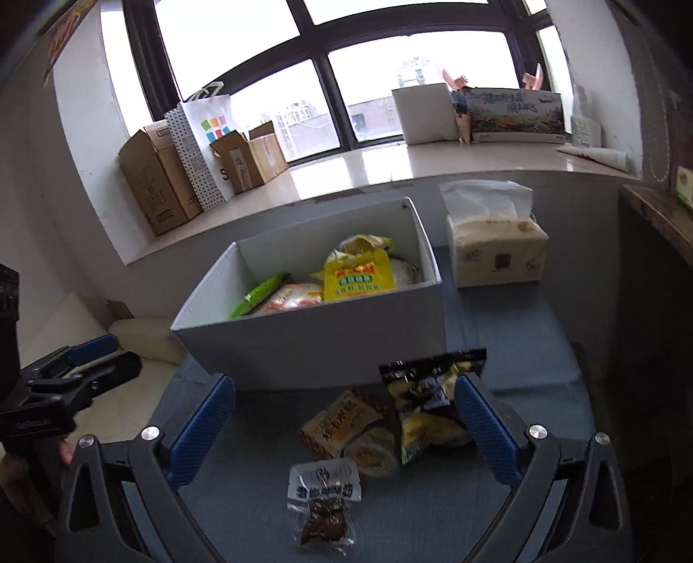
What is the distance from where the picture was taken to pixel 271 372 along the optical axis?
27.9cm

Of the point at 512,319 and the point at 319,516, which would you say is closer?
the point at 319,516

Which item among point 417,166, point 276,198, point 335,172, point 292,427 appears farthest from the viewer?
point 335,172

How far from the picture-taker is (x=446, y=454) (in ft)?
0.631

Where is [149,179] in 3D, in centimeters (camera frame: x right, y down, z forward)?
(-65.6, -41.1, 66.6)

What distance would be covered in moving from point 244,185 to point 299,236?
21.66 inches

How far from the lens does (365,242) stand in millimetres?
338

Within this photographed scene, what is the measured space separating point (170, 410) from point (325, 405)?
9.93 inches

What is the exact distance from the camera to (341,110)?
0.770 metres

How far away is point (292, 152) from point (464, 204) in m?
0.851

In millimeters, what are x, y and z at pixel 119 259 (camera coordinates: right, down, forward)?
(-792, -145, 698)

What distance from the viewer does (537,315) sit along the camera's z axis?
267mm

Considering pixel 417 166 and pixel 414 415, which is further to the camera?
pixel 417 166

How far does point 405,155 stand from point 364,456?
61.0 cm

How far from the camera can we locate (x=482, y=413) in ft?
0.257

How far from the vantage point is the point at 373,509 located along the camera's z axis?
17.3 centimetres

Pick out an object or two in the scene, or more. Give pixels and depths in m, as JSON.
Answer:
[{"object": "white open box", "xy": [303, 342], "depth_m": 0.242}, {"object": "orange packet", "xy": [342, 420], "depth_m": 0.231}, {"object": "black-and-yellow packet", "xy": [427, 403], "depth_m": 0.198}, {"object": "tissue pack", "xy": [496, 247], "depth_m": 0.290}]

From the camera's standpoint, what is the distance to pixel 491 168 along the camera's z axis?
1.156 ft
